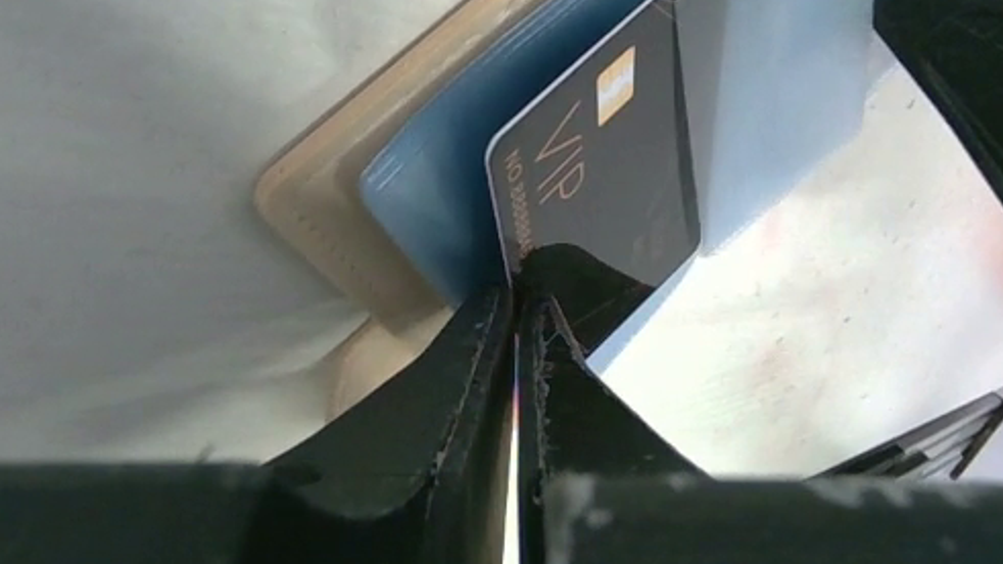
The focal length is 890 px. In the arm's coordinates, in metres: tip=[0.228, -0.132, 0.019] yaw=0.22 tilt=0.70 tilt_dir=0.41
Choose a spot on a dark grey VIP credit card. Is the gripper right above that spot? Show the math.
Dark grey VIP credit card: pixel (591, 176)
Going straight down, the gripper lands at: (465, 258)
Gap right in the image ~ 0.018 m
Gap up in the image ~ 0.017 m
Image right, in the arm's axes = (cos(yaw), sin(yaw)) = (cos(0.22), sin(0.22)) = (0.976, 0.218)
Image up, in the arm's axes = (-sin(yaw), cos(yaw)) = (-0.218, 0.976)
Move = gap right * image right + gap up * image up = 0.018 * (0.976, 0.218) + 0.017 * (-0.218, 0.976) = (0.014, 0.021) m
Target = tip + move = (0.228, -0.132) + (0.014, 0.021) = (0.242, -0.111) m
Distance to move = sqrt(0.014**2 + 0.021**2) = 0.025 m
Lined up (within 0.02 m)? 0.025 >= 0.02, so no
